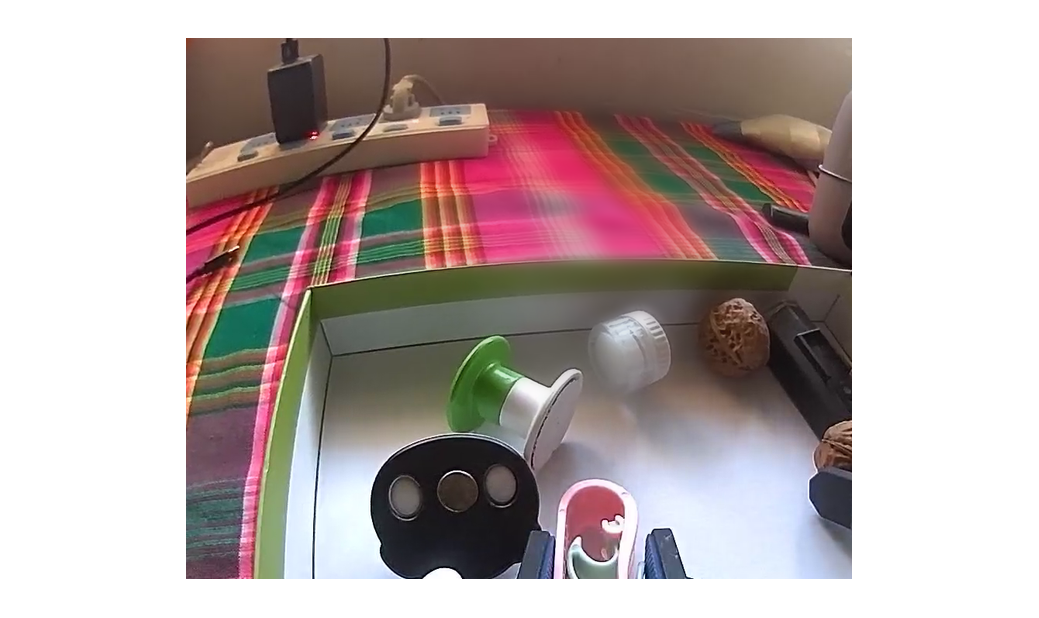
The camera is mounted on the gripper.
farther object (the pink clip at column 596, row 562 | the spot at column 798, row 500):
spot at column 798, row 500
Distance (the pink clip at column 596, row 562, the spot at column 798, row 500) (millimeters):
85
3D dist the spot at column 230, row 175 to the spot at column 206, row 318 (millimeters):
170
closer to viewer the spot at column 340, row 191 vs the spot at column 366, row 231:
spot at column 366, row 231
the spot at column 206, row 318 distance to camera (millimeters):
210
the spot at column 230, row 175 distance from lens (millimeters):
320
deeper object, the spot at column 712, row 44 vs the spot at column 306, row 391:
spot at column 712, row 44
